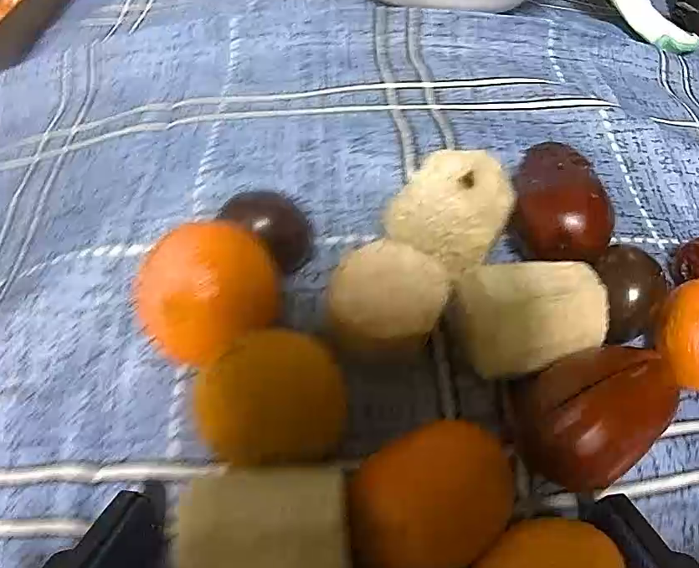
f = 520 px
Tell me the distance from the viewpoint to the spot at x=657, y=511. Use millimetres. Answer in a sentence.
Measured from the camera, the spot at x=657, y=511 is 102 millimetres away.

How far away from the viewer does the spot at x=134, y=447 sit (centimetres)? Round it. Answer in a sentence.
Seen from the camera, the spot at x=134, y=447 lies at a depth of 11 centimetres.

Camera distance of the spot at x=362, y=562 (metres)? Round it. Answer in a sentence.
The spot at x=362, y=562 appears at a camera distance of 0.09 metres.

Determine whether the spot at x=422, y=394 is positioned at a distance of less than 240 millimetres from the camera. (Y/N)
Y

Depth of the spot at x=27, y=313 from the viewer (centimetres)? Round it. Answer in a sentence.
From the lens, the spot at x=27, y=313 is about 14 centimetres away.

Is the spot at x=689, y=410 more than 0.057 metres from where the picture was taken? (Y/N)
Y

